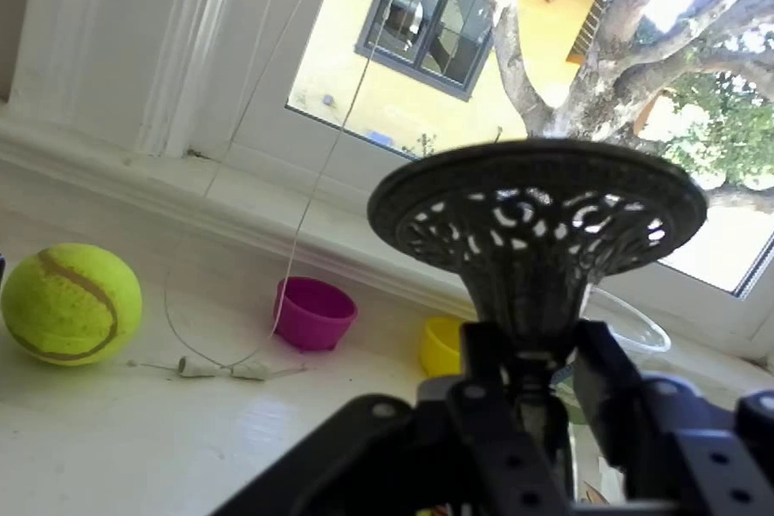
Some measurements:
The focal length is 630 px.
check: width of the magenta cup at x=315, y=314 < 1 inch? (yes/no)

no

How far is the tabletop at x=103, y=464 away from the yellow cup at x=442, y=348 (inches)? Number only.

9.9

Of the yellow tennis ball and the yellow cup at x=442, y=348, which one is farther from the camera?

yellow cup

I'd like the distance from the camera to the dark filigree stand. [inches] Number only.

5.8

